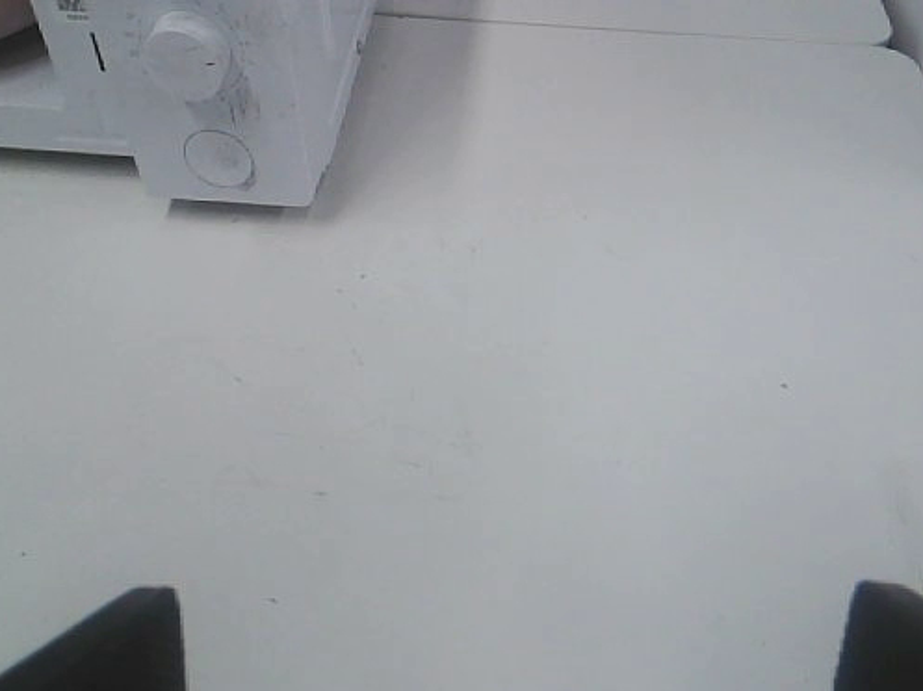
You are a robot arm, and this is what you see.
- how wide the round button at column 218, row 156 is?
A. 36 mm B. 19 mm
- A
